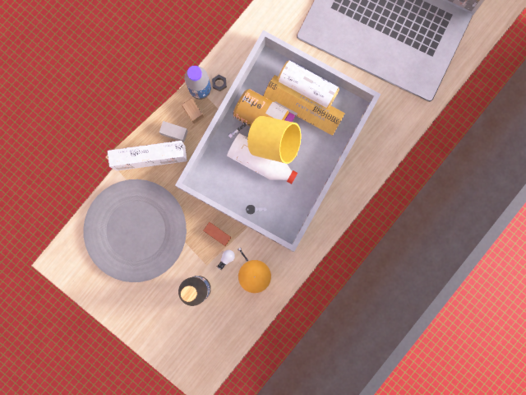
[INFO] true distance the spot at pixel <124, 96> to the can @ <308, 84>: 3 ft.
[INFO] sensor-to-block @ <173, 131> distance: 6 ft.
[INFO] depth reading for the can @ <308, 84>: 5 ft.
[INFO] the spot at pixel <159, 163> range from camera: 6 ft.
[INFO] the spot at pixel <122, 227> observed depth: 6 ft.
